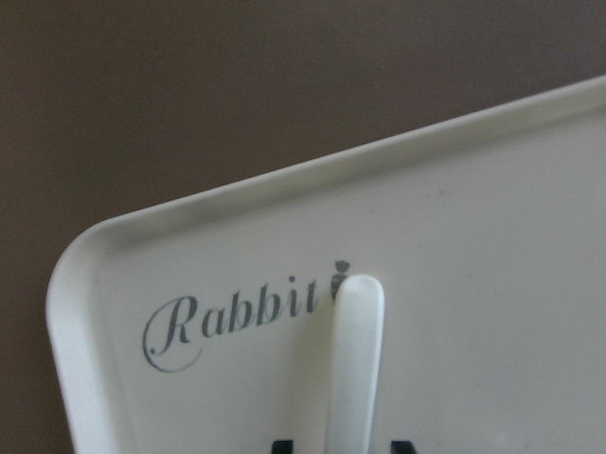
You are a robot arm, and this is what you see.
The camera sees the surface at (108, 339) at a depth of 17.5 cm.
The camera sees the surface at (108, 344) at a depth of 17.5 cm.
The camera sees the surface at (210, 14) at a depth of 17.8 cm.
The camera sees the surface at (268, 61) at a depth of 17.3 cm.
The camera sees the surface at (86, 133) at a depth of 18.4 cm.
The camera sees the surface at (543, 263) at a depth of 15.3 cm.
Measured from the camera, the surface at (566, 332) is 15.1 cm away.
